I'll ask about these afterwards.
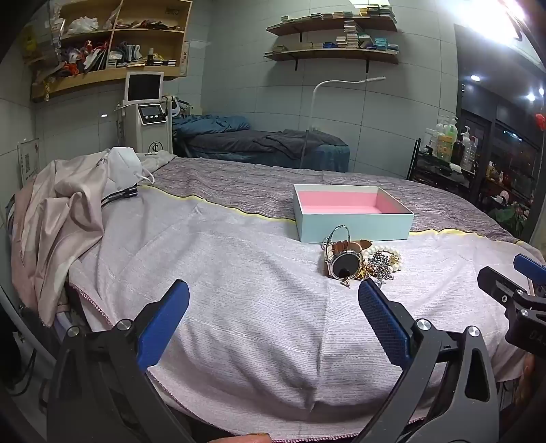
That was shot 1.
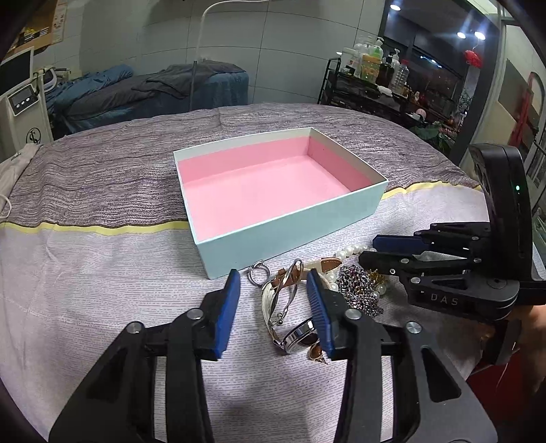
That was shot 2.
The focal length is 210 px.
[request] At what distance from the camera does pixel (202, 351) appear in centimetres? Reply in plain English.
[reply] From the lens, pixel (202, 351) is about 6 centimetres away.
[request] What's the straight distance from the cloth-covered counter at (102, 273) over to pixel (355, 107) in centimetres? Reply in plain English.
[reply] Measured in 3D, the distance from the cloth-covered counter at (102, 273) to pixel (355, 107) is 97 centimetres.
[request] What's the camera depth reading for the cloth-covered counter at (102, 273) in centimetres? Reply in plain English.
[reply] Judging by eye, the cloth-covered counter at (102, 273) is 14 centimetres from the camera.
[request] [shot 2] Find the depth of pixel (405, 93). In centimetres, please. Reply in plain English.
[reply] Looking through the camera, pixel (405, 93) is about 65 centimetres away.
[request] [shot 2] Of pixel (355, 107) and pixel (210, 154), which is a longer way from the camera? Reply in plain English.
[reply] Of pixel (355, 107) and pixel (210, 154), the more remote from the camera is pixel (355, 107).
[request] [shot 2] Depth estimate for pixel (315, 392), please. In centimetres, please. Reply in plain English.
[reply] The estimated depth of pixel (315, 392) from the camera is 10 centimetres.
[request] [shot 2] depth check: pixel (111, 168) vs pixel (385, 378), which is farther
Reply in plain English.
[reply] From the camera's viewpoint, the farther of pixel (111, 168) and pixel (385, 378) is pixel (111, 168).
